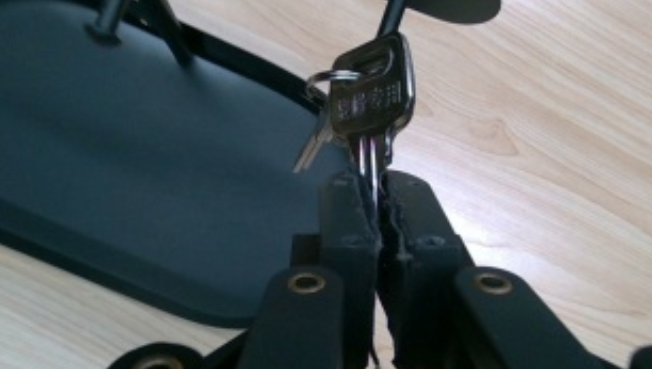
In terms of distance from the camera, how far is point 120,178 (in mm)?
281

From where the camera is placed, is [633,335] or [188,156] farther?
[633,335]

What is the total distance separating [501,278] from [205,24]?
0.277m

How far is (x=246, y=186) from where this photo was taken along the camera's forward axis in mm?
290

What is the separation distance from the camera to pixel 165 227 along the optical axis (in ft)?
0.923

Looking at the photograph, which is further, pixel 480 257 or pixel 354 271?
pixel 480 257

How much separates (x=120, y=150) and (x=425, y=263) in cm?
25.1

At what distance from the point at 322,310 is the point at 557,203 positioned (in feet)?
0.987

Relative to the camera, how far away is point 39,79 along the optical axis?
0.280 metres

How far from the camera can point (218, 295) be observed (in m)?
0.281

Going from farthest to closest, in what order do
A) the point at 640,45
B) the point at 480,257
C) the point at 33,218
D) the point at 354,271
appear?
the point at 640,45 → the point at 480,257 → the point at 33,218 → the point at 354,271

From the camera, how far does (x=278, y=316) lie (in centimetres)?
6.5

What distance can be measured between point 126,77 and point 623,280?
1.181 feet

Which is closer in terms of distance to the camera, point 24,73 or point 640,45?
point 24,73

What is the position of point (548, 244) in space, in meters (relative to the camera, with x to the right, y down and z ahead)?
(0.154, 0.041, 0.316)

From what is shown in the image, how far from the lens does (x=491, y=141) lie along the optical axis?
12.52 inches

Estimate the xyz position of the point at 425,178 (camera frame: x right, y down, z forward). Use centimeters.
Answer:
(6.6, -0.4, 30.9)

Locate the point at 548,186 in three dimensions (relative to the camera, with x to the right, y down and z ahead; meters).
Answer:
(0.156, 0.002, 0.320)

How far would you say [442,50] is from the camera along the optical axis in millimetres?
320

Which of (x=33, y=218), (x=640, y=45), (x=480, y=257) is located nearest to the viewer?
(x=33, y=218)

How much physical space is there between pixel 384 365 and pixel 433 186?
0.120 m

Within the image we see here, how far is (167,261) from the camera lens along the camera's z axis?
0.279 m

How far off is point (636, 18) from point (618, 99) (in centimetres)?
6.6
